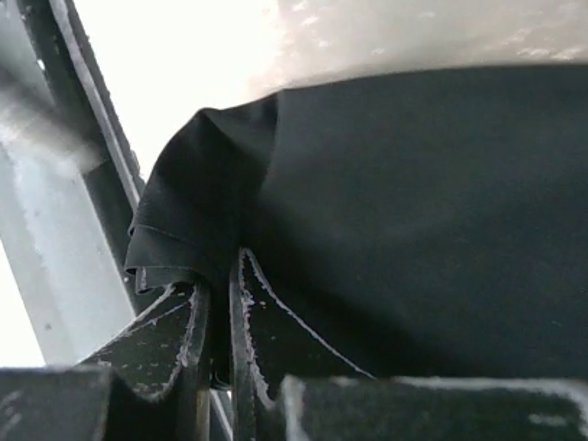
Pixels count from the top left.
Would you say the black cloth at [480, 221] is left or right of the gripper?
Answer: Right, I think.
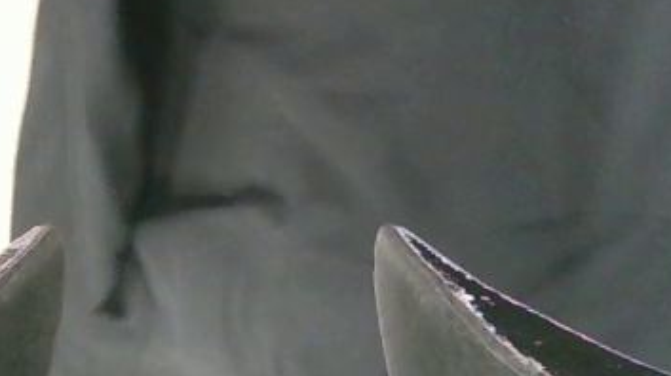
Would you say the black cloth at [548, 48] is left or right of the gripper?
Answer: Right, I think.
